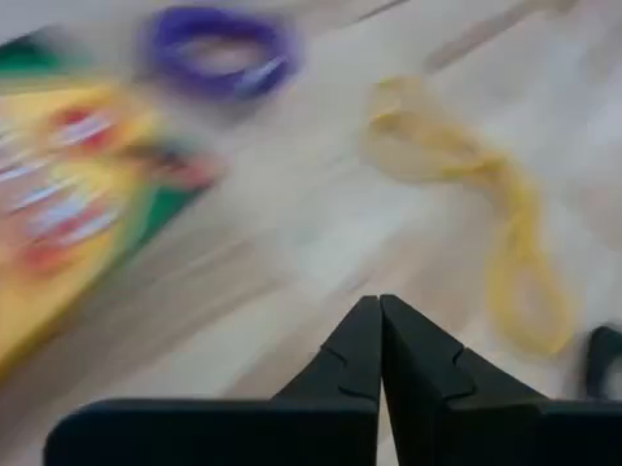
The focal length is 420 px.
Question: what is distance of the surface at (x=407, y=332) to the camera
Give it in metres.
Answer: roughly 0.081 m

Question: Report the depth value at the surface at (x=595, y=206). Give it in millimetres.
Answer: roughly 200 mm

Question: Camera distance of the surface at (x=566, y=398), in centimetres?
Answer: roughly 14.6 cm

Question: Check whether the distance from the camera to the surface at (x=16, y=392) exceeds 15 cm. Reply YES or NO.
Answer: NO

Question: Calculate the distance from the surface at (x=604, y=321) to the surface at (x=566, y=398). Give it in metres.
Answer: roughly 0.044 m

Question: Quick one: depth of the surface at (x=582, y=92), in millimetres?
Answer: roughly 243 mm

